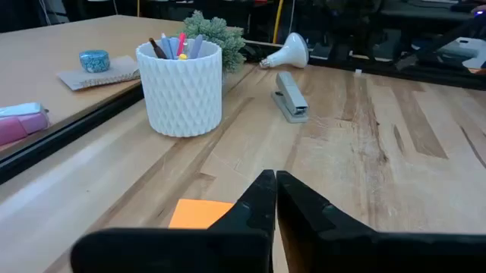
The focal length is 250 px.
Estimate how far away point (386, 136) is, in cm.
40.9
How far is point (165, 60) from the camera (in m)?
0.30
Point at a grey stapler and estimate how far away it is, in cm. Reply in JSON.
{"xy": [289, 98], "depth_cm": 43.3}
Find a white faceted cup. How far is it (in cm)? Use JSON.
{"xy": [181, 83], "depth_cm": 31.8}
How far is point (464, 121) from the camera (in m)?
0.46
